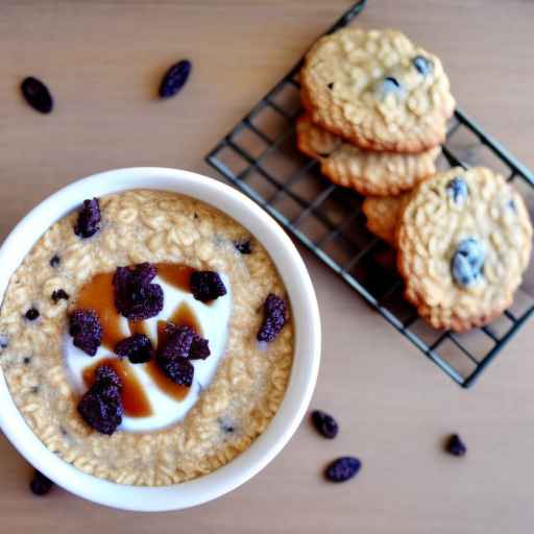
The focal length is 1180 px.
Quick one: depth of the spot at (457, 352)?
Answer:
It's roughly 551mm from the lens.
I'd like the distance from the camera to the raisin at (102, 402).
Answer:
Approximately 478mm.
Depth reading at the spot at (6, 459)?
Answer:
543mm.
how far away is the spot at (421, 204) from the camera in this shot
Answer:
It's roughly 521mm from the lens.
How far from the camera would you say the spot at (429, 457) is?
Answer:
Approximately 555mm.
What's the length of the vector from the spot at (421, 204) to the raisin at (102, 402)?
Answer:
About 164mm.
